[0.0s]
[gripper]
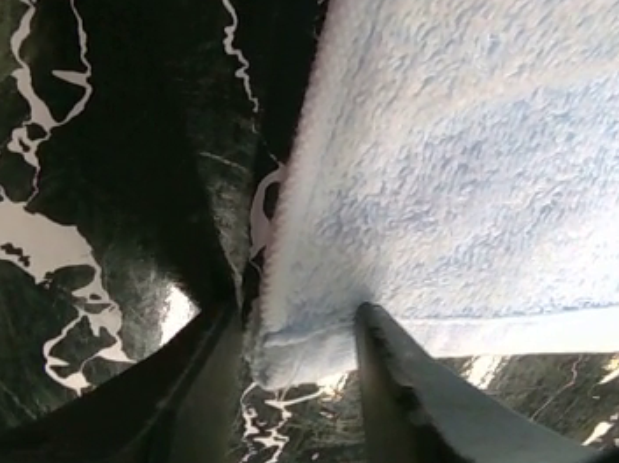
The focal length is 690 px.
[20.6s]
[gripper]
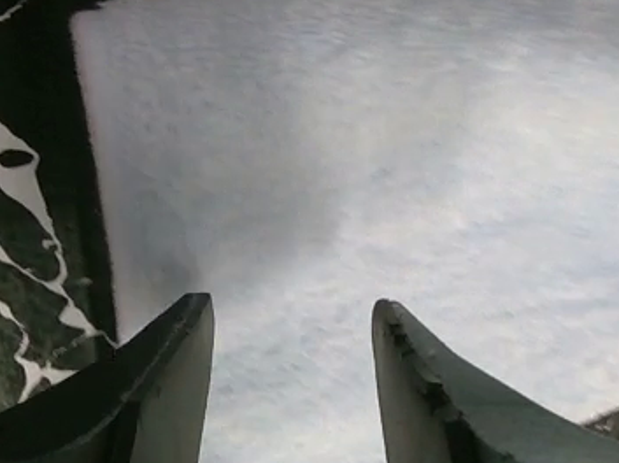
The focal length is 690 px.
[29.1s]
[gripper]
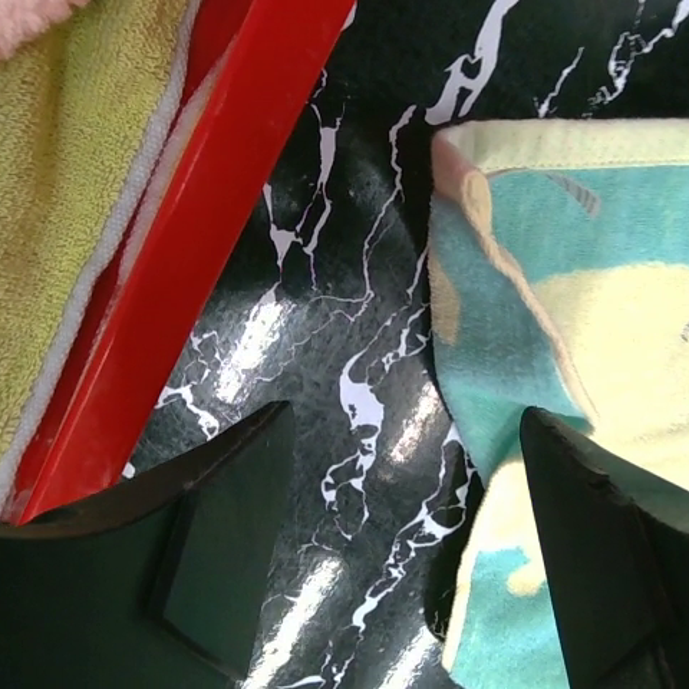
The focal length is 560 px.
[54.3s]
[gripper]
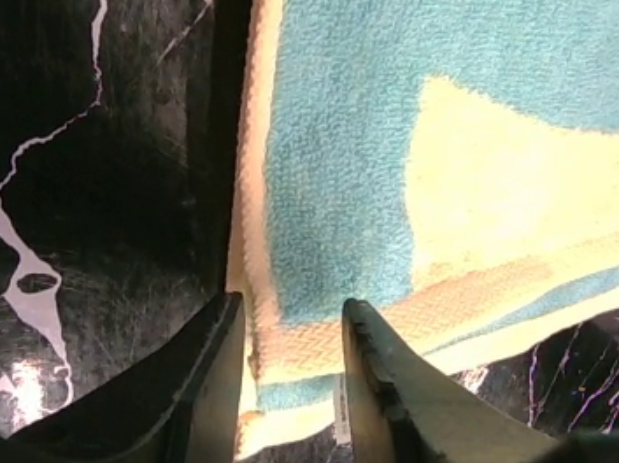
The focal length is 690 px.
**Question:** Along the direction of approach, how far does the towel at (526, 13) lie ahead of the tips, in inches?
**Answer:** 2.3 inches.

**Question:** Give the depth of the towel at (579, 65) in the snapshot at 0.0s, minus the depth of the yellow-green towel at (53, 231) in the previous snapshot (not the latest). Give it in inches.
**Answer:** -0.8 inches.

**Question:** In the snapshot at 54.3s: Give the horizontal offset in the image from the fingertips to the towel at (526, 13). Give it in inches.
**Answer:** Right: 2.1 inches.

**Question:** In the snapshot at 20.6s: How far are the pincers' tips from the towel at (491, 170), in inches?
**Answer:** 2.8 inches.

